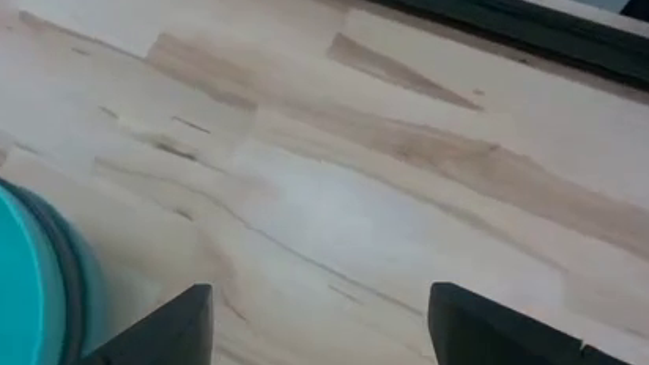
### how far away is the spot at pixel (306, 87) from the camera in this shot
13.3 inches

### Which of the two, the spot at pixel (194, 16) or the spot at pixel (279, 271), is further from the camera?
the spot at pixel (194, 16)

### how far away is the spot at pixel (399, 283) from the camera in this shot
11.6 inches

